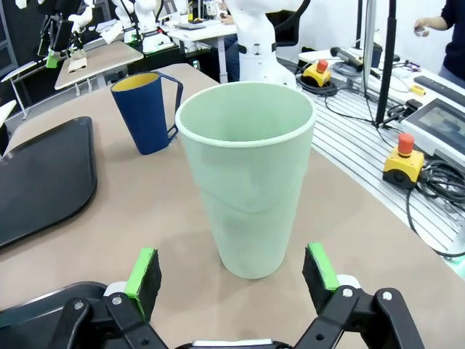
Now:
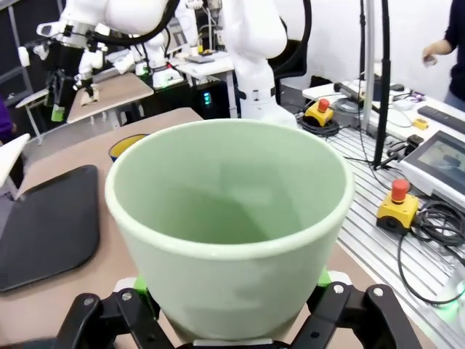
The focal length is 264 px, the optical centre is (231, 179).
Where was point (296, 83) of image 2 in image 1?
[286, 53]
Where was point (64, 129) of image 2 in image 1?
[49, 101]
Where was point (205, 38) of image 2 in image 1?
[194, 8]
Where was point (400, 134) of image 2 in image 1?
[399, 98]
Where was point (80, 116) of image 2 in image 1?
[68, 82]
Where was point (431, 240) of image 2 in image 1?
[437, 196]
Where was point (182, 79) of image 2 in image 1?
[172, 44]
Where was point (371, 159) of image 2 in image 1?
[371, 118]
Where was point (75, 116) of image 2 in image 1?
[63, 82]
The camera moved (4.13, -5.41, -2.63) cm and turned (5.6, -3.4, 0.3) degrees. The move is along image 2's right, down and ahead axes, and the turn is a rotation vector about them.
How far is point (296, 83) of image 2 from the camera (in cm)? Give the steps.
Same point in image 1: (286, 53)
Lens distortion: too large to triangulate
Depth by eye ≈ 320.3 cm
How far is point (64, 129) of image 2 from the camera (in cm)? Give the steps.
Same point in image 1: (49, 101)
Lens distortion: too large to triangulate
Depth by eye ≈ 358.2 cm
